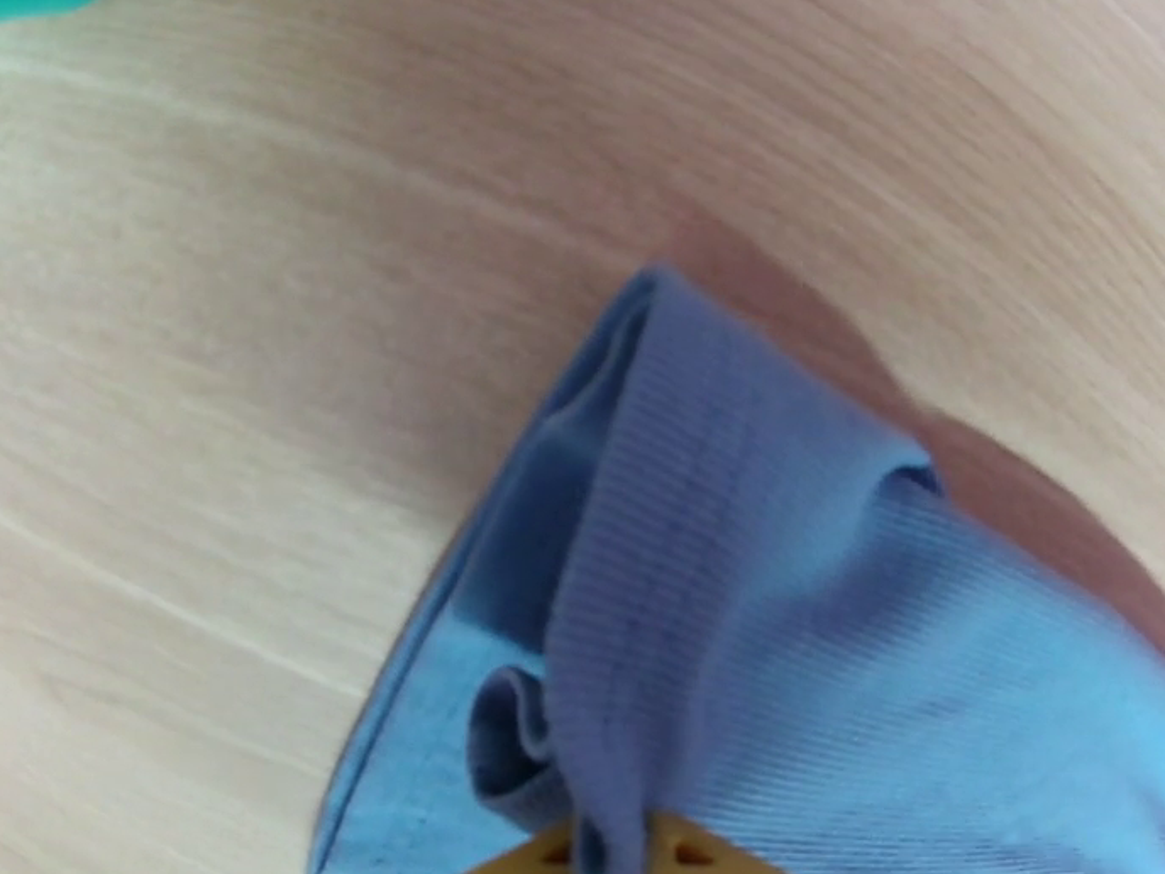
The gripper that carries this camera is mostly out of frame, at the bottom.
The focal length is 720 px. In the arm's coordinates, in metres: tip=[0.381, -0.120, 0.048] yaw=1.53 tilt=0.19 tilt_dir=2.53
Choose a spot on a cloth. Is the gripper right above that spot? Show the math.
Cloth: at (996, 773)
Spot straight below the gripper: (609, 686)
Error right in the picture ≈ 0.093 m
Error up in the picture ≈ -0.034 m
Picture right, in the arm's axes = (cos(yaw), sin(yaw)) = (cos(1.53), sin(1.53)) = (0.041, 0.999)
Picture up, in the arm's axes = (-sin(yaw), cos(yaw)) = (-0.999, 0.041)
Move = error right * picture right + error up * picture up = 0.093 * (0.041, 0.999) + (-0.034) * (-0.999, 0.041) = (0.038, 0.092) m
Target = tip + move = (0.381, -0.120) + (0.038, 0.092) = (0.419, -0.028) m
Length of the move = sqrt(0.038^2 + 0.092^2) = 0.100 m
Lined up (within 0.02 m)? 0.100 >= 0.02, so no
